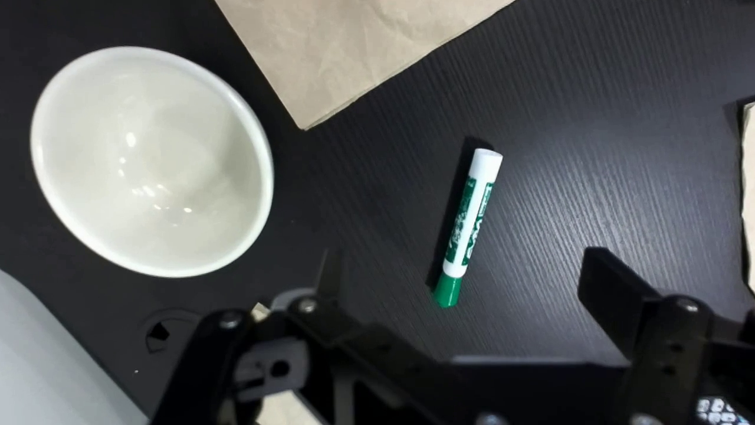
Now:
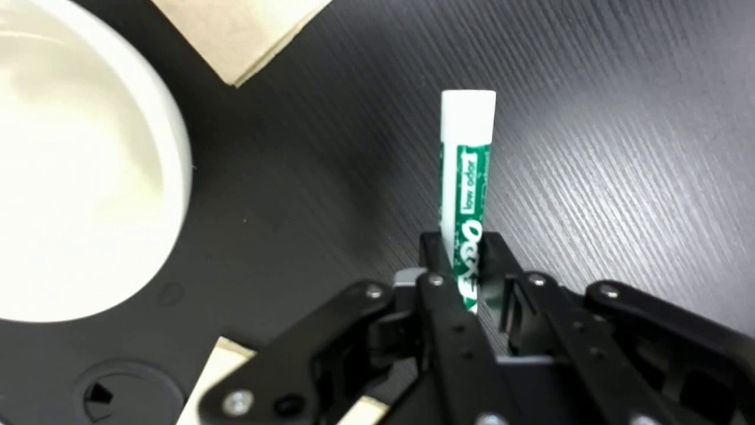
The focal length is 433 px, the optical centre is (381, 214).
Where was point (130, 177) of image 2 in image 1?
[221, 182]
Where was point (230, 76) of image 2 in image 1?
[303, 124]
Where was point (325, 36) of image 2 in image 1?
[373, 105]
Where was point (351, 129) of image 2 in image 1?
[380, 170]
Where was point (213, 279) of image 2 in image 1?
[261, 260]
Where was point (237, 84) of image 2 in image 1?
[306, 128]
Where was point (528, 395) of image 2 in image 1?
on the gripper
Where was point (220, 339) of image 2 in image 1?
[257, 304]
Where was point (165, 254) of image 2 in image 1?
[251, 244]
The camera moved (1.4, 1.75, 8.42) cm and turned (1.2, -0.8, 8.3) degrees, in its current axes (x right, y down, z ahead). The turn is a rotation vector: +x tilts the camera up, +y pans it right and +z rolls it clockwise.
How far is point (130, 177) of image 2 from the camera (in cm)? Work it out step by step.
In image 1: (221, 182)
Lens distortion: small
With the camera's turn undone = (221, 182) rotated by (-1.2, 0.8, -8.3) degrees = (226, 214)
Parallax in x = 226 − 130 = 96 px
Pixels from centre = 226 − 381 = -155 px
Depth = (focal length × move right − pixels from centre × move ahead) ÷ parallax = (433 × 1.4 − (-155) × 8.42) ÷ 96 = (606.2 − (-1305.1)) ÷ 96 = 1911.3 ÷ 96 = 19.9 cm
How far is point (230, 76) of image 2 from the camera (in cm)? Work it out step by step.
In image 1: (303, 124)
Lens distortion: small
With the camera's turn undone = (303, 124) rotated by (-1.2, 0.8, -8.3) degrees = (298, 145)
Parallax in y = 145 − 76 = 69 px
Pixels from centre = 145 − 214 = -69 px
Depth = (focal length × move down − pixels from centre × move ahead) ÷ parallax = (433 × 1.75 − (-69) × 8.42) ÷ 69 = (757.75 − (-580.98)) ÷ 69 = 1338.73 ÷ 69 = 19.4 cm
